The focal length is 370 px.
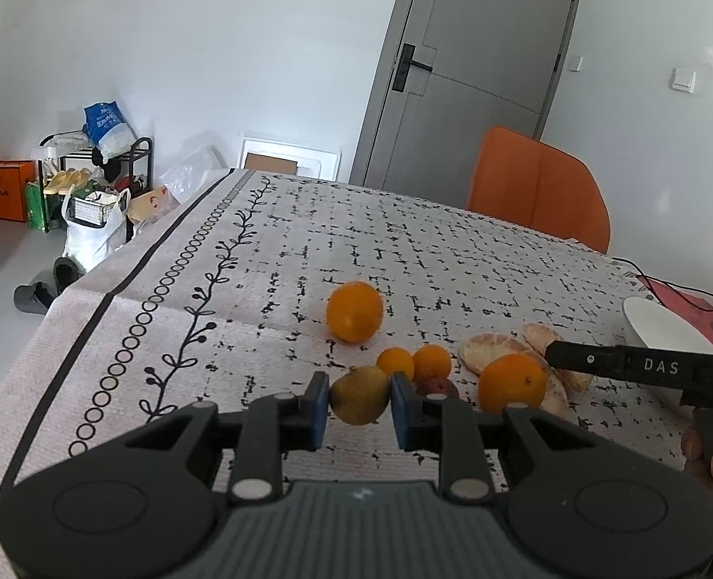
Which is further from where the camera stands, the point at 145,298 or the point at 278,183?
the point at 278,183

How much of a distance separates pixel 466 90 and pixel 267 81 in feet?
3.016

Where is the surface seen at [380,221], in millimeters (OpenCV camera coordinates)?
(28, -81, 434)

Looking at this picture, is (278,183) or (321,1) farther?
(321,1)

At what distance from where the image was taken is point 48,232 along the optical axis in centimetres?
148.9

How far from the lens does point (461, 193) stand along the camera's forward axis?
70.41 inches

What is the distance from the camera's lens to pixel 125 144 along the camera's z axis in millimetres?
1387

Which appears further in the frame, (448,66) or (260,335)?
(448,66)

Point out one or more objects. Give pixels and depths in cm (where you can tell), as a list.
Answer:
- yellow-green pear-like fruit (358, 394): 13.1 cm
- patterned tablecloth (276, 259): 30.3 cm
- plate (665, 324): 34.2 cm
- orange chair (540, 189): 84.7 cm
- red fruit (436, 387)
- rack (140, 153): 144.2 cm

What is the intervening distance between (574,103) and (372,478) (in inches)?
71.77

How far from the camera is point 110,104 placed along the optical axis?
133.4 centimetres

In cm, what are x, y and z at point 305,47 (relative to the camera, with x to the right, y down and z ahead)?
(-23.1, -107.2, 138.6)

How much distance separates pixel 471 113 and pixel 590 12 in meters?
0.887

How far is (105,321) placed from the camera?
192 mm

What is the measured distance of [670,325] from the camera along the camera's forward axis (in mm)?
340

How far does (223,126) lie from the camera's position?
1549 millimetres

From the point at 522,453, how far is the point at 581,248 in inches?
25.16

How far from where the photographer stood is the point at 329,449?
16.5 cm
